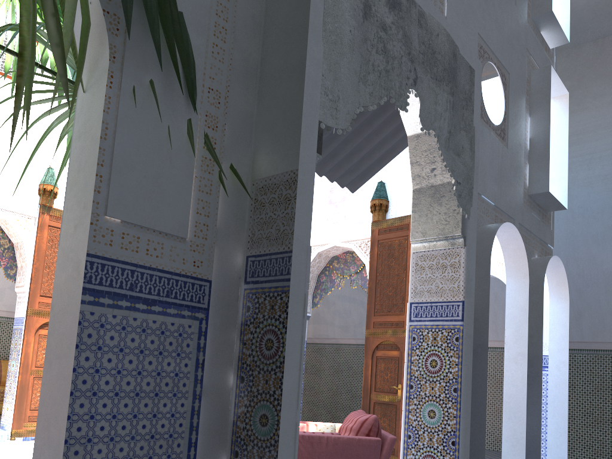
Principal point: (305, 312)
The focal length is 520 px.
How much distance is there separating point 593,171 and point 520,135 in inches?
128

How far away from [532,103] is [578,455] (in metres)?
4.13

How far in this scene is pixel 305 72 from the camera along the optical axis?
166 cm

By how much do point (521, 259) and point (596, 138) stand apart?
4050 mm

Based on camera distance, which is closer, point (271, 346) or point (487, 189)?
point (271, 346)

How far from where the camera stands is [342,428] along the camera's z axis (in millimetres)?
3661

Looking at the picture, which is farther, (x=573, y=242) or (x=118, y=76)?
(x=573, y=242)

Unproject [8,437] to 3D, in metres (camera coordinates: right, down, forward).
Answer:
(-3.08, 1.29, 5.42)

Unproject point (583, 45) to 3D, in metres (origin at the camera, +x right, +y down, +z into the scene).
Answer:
(3.51, -3.38, 6.62)

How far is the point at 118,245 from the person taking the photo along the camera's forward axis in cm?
138

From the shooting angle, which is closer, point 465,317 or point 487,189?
point 465,317

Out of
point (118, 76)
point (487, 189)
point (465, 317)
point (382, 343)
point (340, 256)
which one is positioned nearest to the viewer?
point (118, 76)

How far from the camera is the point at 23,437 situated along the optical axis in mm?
5521

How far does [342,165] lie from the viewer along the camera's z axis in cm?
319

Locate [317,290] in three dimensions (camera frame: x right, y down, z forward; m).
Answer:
(0.13, -0.27, 6.34)

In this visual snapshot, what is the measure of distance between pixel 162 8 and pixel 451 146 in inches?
52.6

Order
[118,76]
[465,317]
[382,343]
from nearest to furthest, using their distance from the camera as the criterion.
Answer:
[118,76] < [465,317] < [382,343]

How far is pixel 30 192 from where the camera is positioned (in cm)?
564

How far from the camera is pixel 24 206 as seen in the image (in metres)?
5.57

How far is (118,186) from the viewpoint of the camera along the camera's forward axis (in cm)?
138

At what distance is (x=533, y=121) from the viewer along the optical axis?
12.9 feet

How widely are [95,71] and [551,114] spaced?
13.5ft

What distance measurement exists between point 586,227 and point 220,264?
5.99 m
